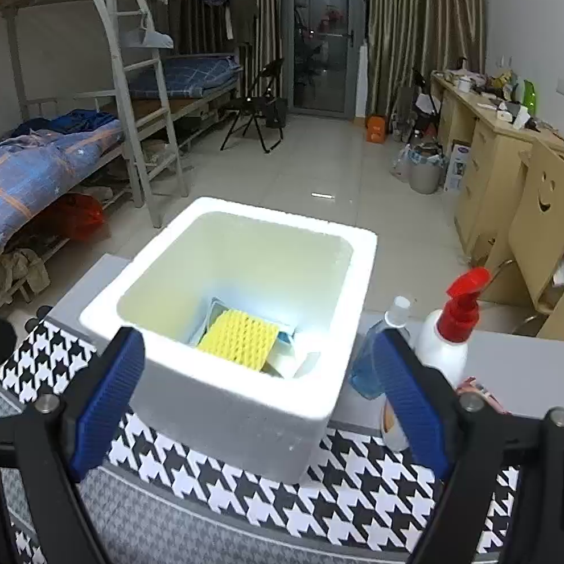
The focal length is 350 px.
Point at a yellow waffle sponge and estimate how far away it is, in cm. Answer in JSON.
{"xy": [236, 337], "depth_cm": 31.2}
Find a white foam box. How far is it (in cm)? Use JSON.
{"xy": [284, 267], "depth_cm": 32.3}
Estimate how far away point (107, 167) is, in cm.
225.5
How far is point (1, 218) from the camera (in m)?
0.97
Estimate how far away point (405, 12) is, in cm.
263.4
